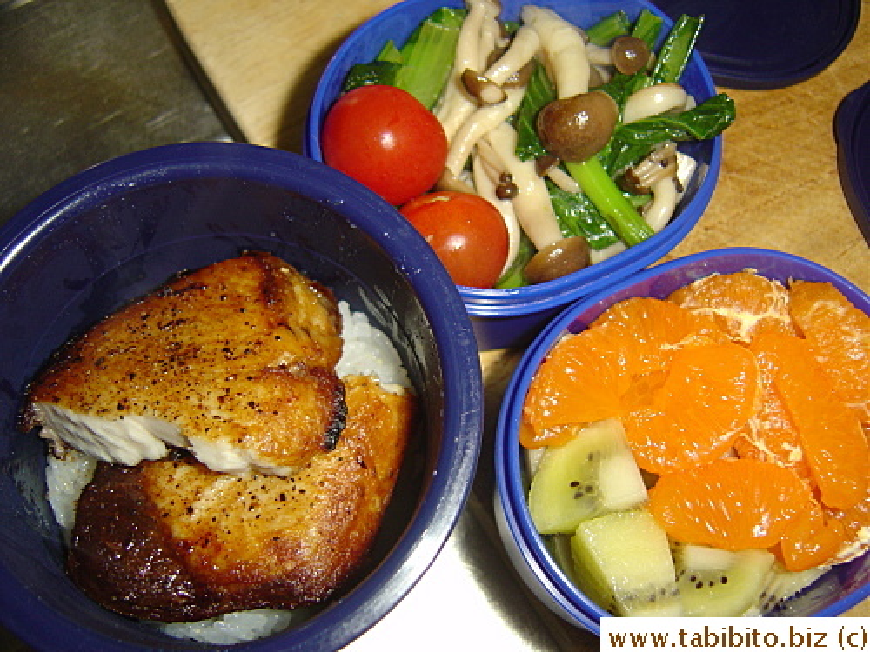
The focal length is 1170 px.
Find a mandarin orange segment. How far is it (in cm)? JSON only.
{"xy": [729, 503], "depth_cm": 28.2}
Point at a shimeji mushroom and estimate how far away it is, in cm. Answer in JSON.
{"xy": [526, 190], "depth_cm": 33.2}
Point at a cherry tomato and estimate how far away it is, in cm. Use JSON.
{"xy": [385, 141], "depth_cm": 31.2}
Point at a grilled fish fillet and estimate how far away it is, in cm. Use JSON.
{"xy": [239, 522], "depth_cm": 25.1}
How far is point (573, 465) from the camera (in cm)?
29.0
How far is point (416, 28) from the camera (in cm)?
35.1
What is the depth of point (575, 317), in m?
0.30
